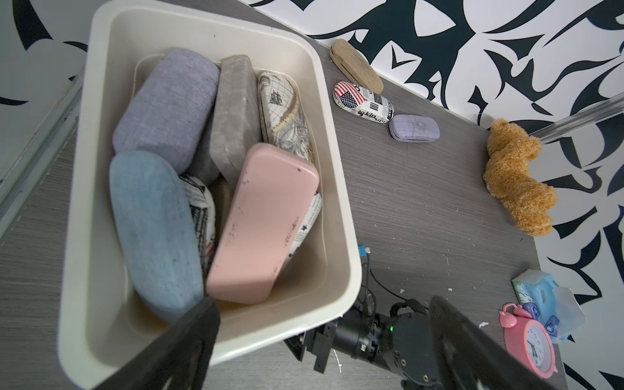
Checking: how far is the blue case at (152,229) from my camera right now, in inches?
5.8 in or so.
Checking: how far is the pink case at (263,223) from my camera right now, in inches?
7.3 in or so.
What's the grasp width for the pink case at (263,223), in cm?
Close to 6.0 cm.
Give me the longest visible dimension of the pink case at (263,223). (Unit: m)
I'd say 0.133 m.
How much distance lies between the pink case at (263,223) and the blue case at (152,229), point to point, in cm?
It's about 7.6 cm.
